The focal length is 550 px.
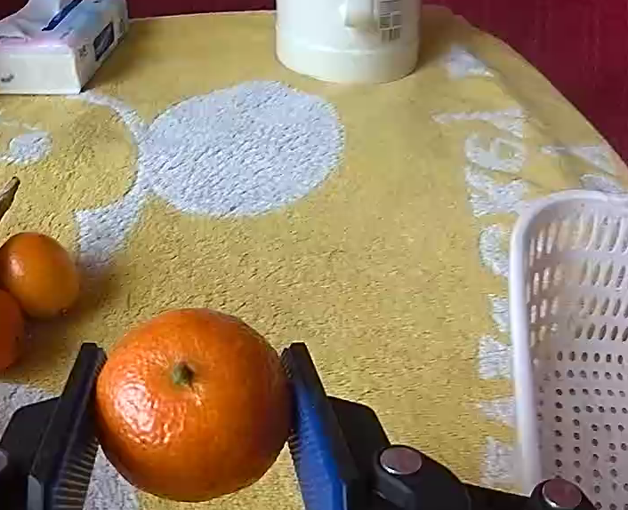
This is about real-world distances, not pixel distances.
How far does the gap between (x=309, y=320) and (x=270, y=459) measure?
14.7cm

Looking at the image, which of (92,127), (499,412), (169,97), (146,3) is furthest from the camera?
(146,3)

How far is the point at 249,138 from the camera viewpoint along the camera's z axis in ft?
1.130

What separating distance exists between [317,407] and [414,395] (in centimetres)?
13.6

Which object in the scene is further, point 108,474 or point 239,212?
point 239,212

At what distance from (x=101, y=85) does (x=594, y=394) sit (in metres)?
0.411

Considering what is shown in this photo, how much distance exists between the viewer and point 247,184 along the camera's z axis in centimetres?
31.7

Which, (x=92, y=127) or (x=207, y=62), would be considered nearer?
(x=92, y=127)

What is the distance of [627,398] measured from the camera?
0.706ft

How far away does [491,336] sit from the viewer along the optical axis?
24.5 cm

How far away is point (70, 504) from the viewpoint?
74mm

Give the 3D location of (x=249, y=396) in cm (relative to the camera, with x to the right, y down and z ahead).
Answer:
(-1.1, 2.6, 9.6)

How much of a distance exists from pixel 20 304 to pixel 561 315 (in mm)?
242

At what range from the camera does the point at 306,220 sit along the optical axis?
0.296m

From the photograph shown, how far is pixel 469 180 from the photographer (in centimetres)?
32.7

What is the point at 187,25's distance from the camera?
48.9 centimetres

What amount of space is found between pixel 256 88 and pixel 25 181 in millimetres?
185

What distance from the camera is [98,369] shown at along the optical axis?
104 mm

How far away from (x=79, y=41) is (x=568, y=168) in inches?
15.01

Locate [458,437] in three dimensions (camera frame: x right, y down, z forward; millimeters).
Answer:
(61, 72, 207)

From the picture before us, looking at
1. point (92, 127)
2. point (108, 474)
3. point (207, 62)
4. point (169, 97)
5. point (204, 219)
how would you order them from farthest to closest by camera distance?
1. point (207, 62)
2. point (169, 97)
3. point (92, 127)
4. point (204, 219)
5. point (108, 474)

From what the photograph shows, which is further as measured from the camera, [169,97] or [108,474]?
[169,97]

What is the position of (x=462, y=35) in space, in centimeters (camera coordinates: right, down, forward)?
(15.3, -20.8, 49.1)
